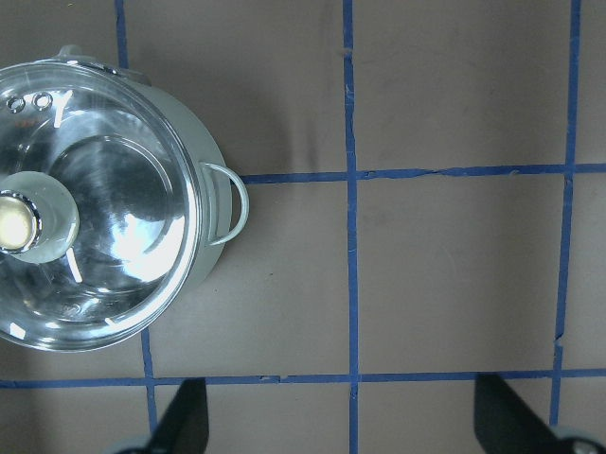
remaining stroke from the gripper tips to the lid at [77, 127] = 0.27 m
left/right shift for the lid at [77, 127] = Left 0.23 m
